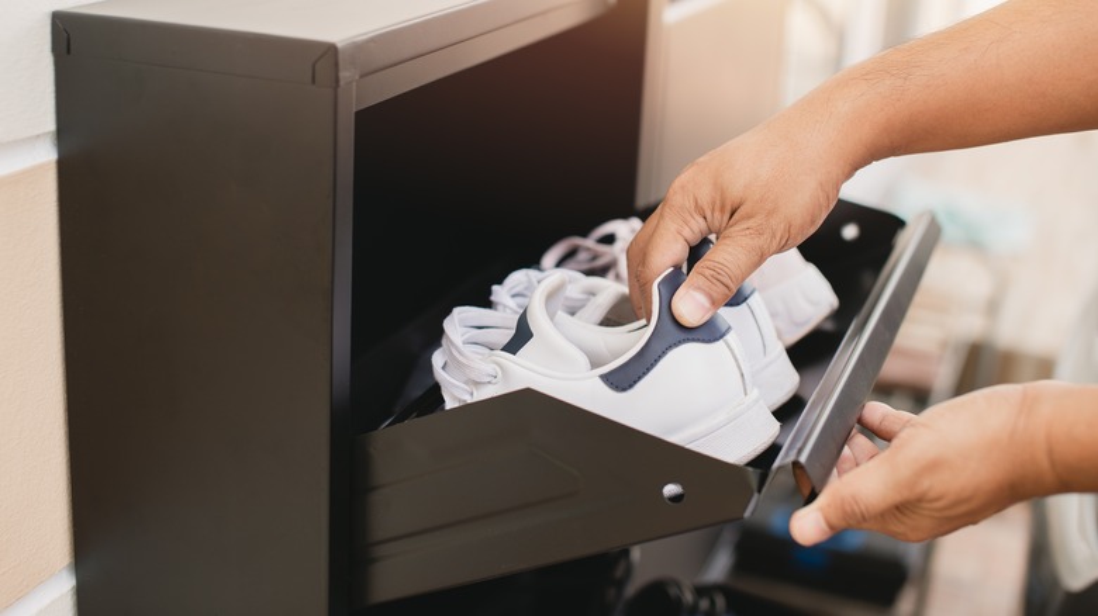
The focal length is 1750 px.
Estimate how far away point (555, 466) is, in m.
1.08
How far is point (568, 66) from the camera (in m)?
1.55
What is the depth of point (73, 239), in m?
1.10
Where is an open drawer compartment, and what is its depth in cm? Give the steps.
Position in the image: (610, 466)
Edge pixels: (352, 567), (935, 242)
Size in pixels = sqrt((935 - 352)^2 + (567 - 242)^2) = 667 px
Actual size ≈ 42.0 cm
Depth = focal length * actual size / size in pixels = 1750 * 42.0 / 667 = 110.2 cm
